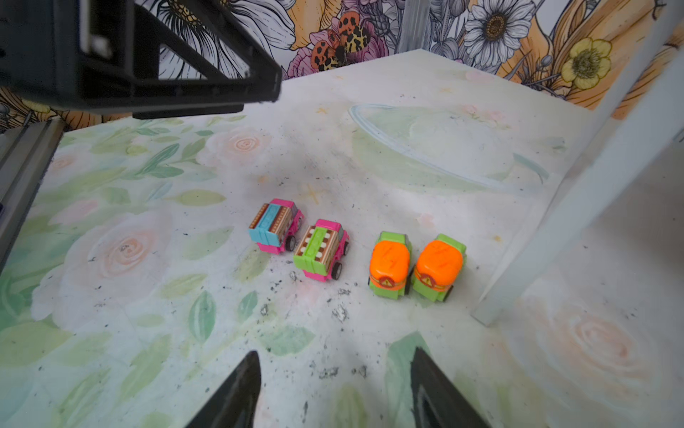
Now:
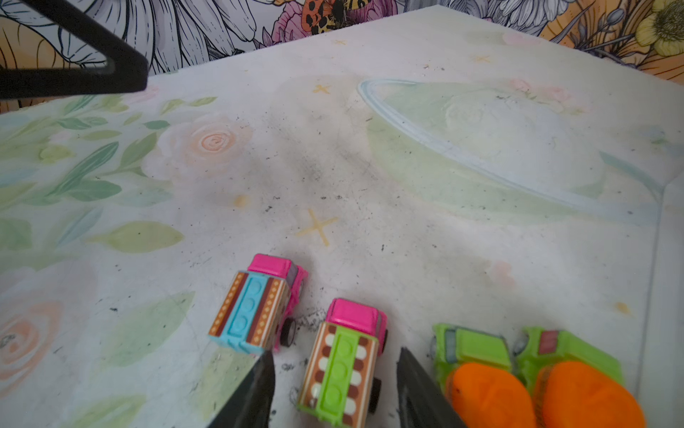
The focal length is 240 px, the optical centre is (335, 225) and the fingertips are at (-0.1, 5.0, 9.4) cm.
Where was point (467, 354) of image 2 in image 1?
[384, 239]
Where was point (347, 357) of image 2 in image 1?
[320, 237]
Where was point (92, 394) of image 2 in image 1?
[177, 272]
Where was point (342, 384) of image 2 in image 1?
[316, 247]
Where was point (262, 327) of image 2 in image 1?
[276, 225]
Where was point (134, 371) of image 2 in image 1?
[200, 262]
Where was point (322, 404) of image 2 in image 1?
[305, 254]
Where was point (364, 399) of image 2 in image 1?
[326, 252]
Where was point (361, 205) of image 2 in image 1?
[342, 182]
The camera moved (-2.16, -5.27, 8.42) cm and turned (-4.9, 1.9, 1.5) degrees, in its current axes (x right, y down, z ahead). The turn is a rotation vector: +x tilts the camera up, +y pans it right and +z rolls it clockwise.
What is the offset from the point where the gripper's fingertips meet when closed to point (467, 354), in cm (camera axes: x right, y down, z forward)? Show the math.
In image 1: (384, 239)
Lens distortion: small
With the camera's turn undone = (384, 239) rotated by (4.9, -1.9, -1.5) degrees = (376, 217)
Disparity in y = 217 - 354 = -137 px
Pixels from centre = 217 - 225 = -8 px
Depth = (focal length * move down - pixels from centre * move ahead) / disparity = (240 * (-5.27) - (-8) * 8.42) / (-137) = (-1264.8 - (-67.36)) / (-137) = -1197.44 / (-137) = 8.7 cm
Right of the camera ≈ 4.8 cm
Down from the camera ≈ 4.4 cm
From the fingertips = (right, down, depth) - fingertips = (4.8, 4.4, 8.7) - (-0.1, 5.0, 9.4) = (4.9, -0.6, -0.7) cm
Would closing now pinch that exact spot? maybe
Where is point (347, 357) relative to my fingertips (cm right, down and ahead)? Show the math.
In image 1: (320, 237)
Lens distortion: small
With the camera's turn undone = (320, 237) rotated by (4.9, -1.9, -1.5) degrees = (312, 217)
Disparity in y = 217 - 357 = -140 px
Pixels from centre = 217 - 225 = -8 px
Depth = (focal length * move down - pixels from centre * move ahead) / disparity = (240 * (-5.27) - (-8) * 8.42) / (-140) = (-1264.8 - (-67.36)) / (-140) = -1197.44 / (-140) = 8.6 cm
Right of the camera ≈ 0.4 cm
Down from the camera ≈ 4.4 cm
From the fingertips = (right, down, depth) - fingertips = (0.4, 4.4, 8.6) - (-0.1, 5.0, 9.4) = (0.5, -0.6, -0.8) cm
Would closing now pinch that exact spot? maybe
